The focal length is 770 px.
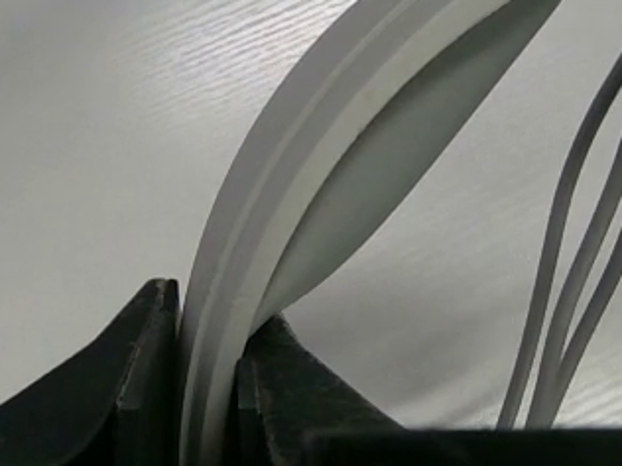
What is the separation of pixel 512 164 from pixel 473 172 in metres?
0.02

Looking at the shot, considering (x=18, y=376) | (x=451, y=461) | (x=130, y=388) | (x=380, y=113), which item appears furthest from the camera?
(x=18, y=376)

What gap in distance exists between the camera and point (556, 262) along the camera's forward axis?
350 millimetres

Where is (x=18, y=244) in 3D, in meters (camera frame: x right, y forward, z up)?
(-0.125, 0.318, -0.005)

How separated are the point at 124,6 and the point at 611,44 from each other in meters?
0.22

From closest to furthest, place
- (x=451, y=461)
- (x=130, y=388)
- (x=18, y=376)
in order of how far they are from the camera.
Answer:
(x=451, y=461), (x=130, y=388), (x=18, y=376)

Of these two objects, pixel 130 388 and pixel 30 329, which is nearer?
pixel 130 388

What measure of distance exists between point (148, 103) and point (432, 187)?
0.424 feet

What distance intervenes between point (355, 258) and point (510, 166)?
81 millimetres

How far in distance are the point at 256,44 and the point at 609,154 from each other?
0.540 feet

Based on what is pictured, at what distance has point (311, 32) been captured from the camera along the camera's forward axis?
34.1cm

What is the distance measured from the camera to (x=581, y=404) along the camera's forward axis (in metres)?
0.35

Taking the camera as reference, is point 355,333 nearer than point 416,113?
No

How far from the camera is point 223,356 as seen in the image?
10.7 cm

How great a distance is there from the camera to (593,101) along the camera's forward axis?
0.36 meters

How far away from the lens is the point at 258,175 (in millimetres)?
109

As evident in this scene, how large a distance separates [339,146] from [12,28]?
26.5 cm

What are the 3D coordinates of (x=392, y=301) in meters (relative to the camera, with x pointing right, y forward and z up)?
(0.035, 0.339, -0.030)

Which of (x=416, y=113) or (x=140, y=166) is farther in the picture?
(x=140, y=166)

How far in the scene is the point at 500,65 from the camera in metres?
0.12

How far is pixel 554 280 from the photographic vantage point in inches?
13.75

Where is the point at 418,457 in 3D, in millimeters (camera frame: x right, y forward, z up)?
(4, 33, -9)

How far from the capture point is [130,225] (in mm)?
325
